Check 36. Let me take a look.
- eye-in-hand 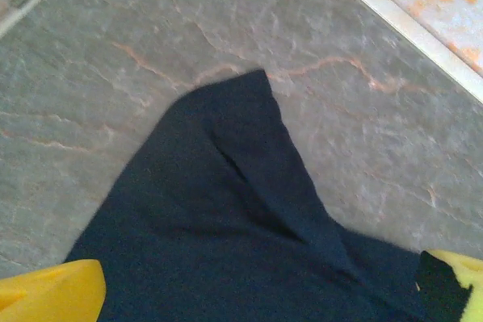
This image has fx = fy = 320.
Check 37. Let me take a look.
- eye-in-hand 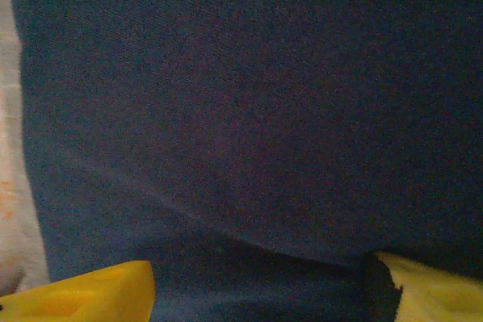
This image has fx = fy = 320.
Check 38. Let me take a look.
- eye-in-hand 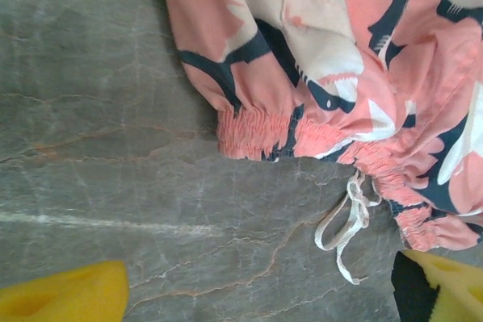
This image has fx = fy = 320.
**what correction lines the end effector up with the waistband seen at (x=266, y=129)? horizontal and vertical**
The move is 0.4 cm right and 1.0 cm up.

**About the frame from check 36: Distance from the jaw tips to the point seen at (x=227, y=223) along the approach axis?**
13.8 cm ahead.

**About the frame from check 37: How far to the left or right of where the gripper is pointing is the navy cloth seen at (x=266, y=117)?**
I'd say 0.2 cm right.

